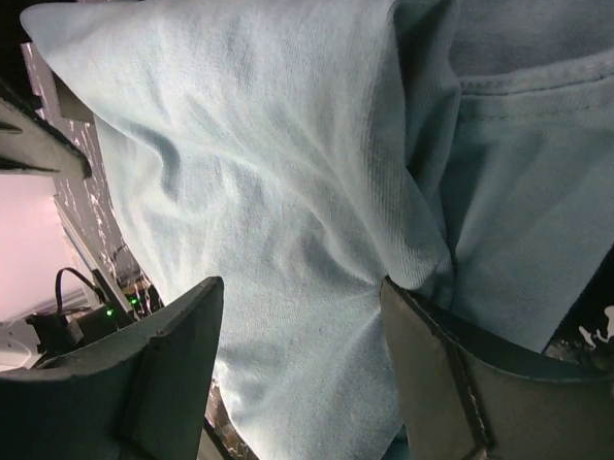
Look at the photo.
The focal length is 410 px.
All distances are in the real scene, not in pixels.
Going straight from pixel (499, 430) to pixel (273, 127) covers 9 centimetres.
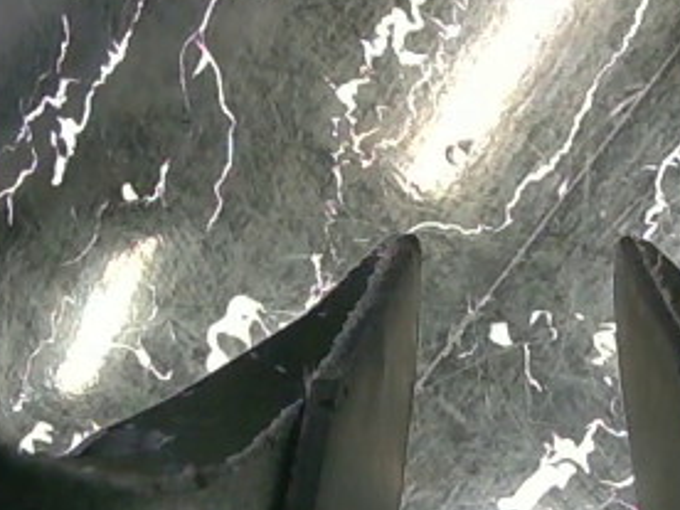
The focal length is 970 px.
Going straight from pixel (365, 72) to pixel (1, 158) covers 16 centimetres.
